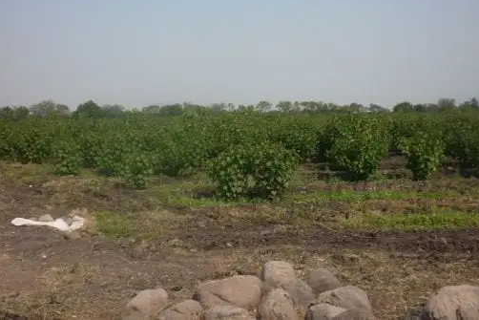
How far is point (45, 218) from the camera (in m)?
11.809
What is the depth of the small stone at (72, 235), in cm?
1037.5
